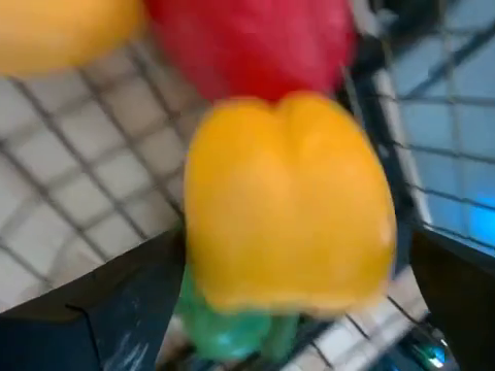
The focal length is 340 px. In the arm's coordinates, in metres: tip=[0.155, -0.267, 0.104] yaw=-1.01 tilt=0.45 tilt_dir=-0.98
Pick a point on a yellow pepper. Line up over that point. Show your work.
Yellow pepper: at (288, 201)
Spot straight below the gripper: (300, 245)
Gap right in the picture ≈ -0.008 m
Gap up in the picture ≈ 0.019 m
Picture right, in the arm's axes = (cos(yaw), sin(yaw)) = (cos(-1.01), sin(-1.01)) = (0.532, -0.847)
Picture up, in the arm's axes = (-sin(yaw), cos(yaw)) = (0.847, 0.532)
Move = gap right · picture right + gap up · picture up = -0.008 · (0.532, -0.847) + 0.019 · (0.847, 0.532) = (0.012, 0.017) m
New position = tip + move = (0.155, -0.267) + (0.012, 0.017) = (0.167, -0.250) m
Distance to move = √(0.012² + 0.017²) = 0.021 m
Lined up before moving (within 0.02 m)? 0.021 ≥ 0.02, so no
